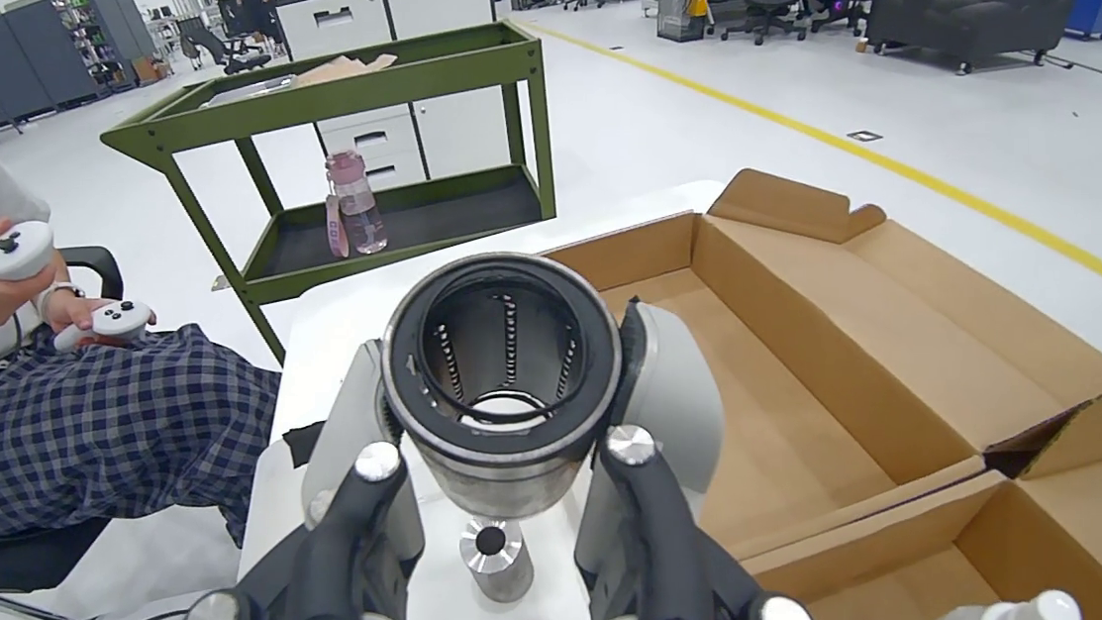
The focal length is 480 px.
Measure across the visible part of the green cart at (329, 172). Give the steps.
True size ≈ 67.0 cm
Edge pixels: (202, 240), (542, 60)
Size in pixels = √((542 - 202)² + (240 - 60)²) = 385 px
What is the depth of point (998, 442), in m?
0.240
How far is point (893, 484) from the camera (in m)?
0.303
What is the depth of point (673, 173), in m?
2.007
